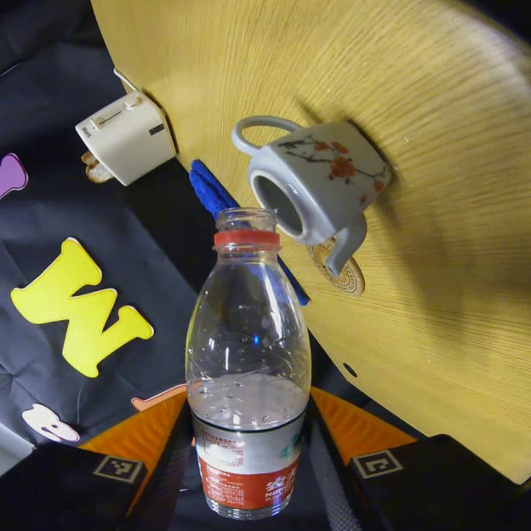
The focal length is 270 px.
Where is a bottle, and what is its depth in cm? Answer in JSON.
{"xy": [246, 362], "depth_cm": 9.3}
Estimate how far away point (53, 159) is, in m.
0.488
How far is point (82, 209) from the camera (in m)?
0.548
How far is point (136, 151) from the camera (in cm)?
39.6
